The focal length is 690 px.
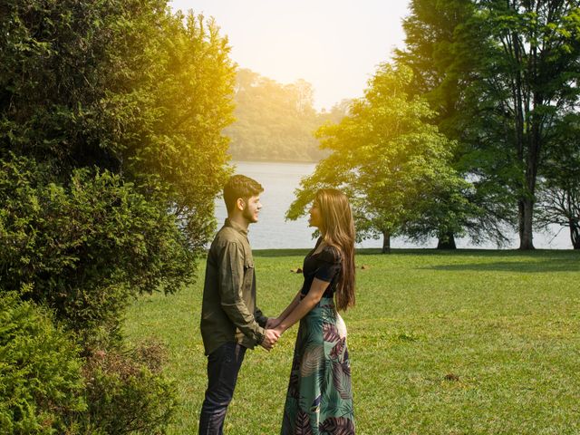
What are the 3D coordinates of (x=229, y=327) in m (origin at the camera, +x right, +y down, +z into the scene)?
(-0.46, 0.85, 5.29)

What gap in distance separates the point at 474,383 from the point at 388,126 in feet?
94.8

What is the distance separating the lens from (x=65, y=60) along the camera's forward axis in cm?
675

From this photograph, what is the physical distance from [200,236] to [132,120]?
182 centimetres

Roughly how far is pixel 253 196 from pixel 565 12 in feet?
121

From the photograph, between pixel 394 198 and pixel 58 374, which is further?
pixel 394 198

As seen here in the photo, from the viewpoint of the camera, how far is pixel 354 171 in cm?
3756

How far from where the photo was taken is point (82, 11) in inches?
262

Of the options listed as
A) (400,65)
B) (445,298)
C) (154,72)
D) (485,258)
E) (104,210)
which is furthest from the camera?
(400,65)

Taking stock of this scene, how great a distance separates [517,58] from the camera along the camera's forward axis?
3728cm

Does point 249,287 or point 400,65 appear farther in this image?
point 400,65

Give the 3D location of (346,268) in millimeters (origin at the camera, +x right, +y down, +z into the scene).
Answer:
(463, 418, 5609)

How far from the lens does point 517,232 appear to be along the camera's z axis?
42062 millimetres

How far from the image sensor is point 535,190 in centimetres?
4041

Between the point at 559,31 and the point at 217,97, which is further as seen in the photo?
the point at 559,31

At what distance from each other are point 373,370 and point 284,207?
54.7 metres

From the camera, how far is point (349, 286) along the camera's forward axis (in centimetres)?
566

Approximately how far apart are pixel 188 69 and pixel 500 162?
32.8 m

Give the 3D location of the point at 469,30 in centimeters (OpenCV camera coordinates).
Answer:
(1014, -1055, 3872)

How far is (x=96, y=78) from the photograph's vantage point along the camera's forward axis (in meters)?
6.89

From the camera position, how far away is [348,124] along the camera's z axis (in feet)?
124

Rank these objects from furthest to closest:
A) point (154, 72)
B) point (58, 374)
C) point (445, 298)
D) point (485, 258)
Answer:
1. point (485, 258)
2. point (445, 298)
3. point (154, 72)
4. point (58, 374)

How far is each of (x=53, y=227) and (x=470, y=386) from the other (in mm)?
5769
